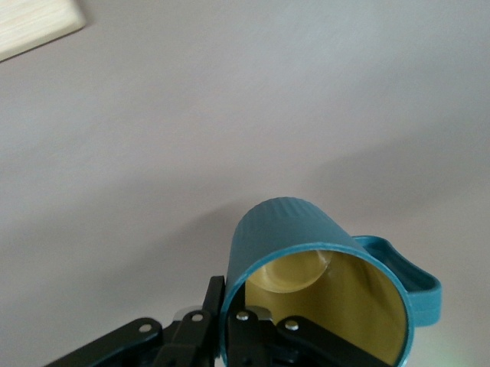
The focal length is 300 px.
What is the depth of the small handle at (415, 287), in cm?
18.6
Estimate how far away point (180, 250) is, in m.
0.34
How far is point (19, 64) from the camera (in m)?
0.28
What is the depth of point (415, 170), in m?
0.33
